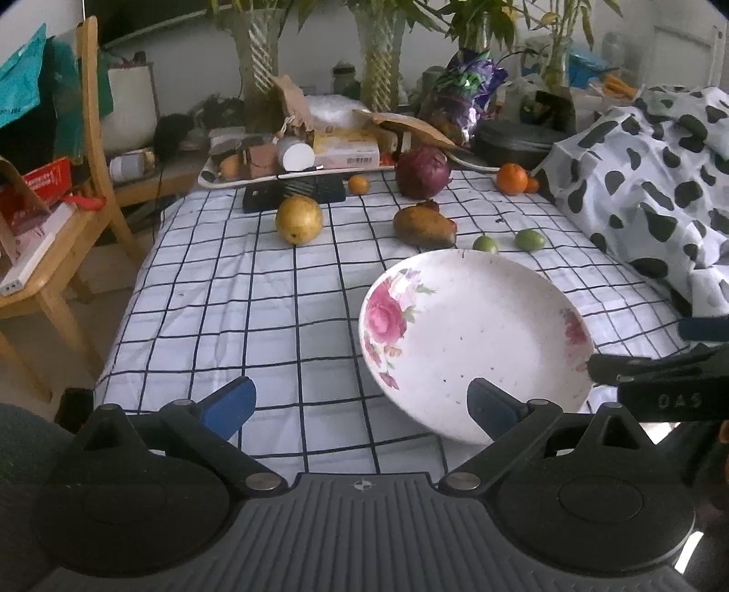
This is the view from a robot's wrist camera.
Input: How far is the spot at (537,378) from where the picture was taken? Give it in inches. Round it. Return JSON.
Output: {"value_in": 10}
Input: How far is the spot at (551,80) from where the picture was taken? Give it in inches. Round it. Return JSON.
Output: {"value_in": 24}
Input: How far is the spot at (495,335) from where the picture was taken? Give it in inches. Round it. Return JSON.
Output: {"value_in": 11}
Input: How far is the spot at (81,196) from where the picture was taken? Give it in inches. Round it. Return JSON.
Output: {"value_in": 23}
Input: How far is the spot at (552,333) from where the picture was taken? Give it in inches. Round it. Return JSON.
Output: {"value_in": 11}
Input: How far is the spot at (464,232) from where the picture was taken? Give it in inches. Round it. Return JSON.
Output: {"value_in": 16}
